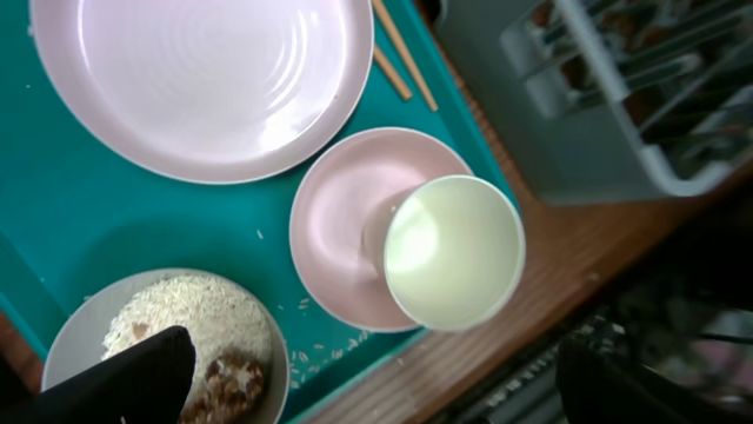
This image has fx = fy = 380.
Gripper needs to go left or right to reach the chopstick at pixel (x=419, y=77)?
Right.
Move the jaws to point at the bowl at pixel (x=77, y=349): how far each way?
Left by 15.9 centimeters; down by 8.1 centimeters.
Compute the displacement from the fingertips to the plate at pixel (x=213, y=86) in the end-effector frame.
Left by 10.3 centimeters; up by 3.8 centimeters; forward by 18.0 centimeters.
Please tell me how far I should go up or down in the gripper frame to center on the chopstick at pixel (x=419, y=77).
Up by 4.0 centimeters.
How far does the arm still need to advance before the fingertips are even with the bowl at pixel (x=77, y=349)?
About 7.8 centimeters.
